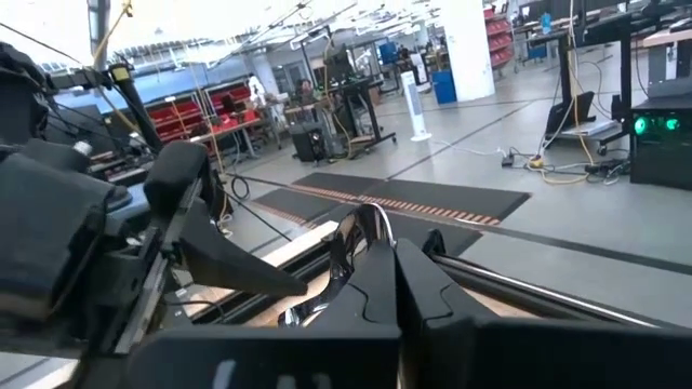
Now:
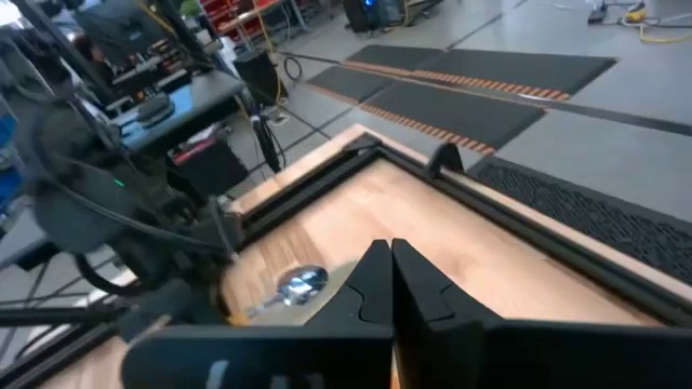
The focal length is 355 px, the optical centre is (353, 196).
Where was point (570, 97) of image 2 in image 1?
[499, 222]
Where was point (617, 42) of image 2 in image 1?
[527, 181]
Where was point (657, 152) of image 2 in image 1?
[581, 270]
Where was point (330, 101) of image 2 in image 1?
[277, 219]
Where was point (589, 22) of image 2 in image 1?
[503, 165]
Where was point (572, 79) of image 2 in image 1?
[498, 208]
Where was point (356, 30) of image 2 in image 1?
[303, 160]
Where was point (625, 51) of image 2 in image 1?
[535, 188]
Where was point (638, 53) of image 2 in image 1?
[545, 190]
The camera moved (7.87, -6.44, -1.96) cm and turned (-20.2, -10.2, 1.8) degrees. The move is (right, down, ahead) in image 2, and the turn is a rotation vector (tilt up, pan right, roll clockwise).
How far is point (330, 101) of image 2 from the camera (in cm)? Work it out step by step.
Match in image 1: (277, 219)
Lens distortion: small
With the camera's turn undone = (277, 219) rotated by (20.2, 10.2, -1.8) degrees = (339, 93)
Shift in x = 339 - 330 = 9 px, too small to triangulate
Depth by eye ≈ 334.3 cm
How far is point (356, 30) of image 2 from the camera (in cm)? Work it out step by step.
Match in image 1: (303, 160)
Lens distortion: small
With the camera's turn undone = (303, 160) rotated by (20.2, 10.2, -1.8) degrees = (362, 25)
Shift in x = 362 - 356 = 6 px, too small to triangulate
Depth by eye ≈ 494.4 cm
